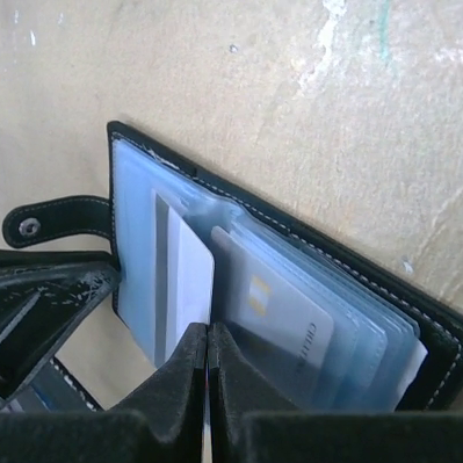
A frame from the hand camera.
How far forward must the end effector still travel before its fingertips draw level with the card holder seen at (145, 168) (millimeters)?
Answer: Something like 59 mm.
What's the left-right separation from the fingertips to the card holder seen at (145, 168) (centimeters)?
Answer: Looks like 2.3 cm to the left.
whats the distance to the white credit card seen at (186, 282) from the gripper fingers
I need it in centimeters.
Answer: Around 2.0 cm to the white credit card seen at (186, 282).
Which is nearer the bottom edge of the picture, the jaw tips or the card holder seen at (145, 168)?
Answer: The jaw tips are nearer the bottom of the picture than the card holder seen at (145, 168).
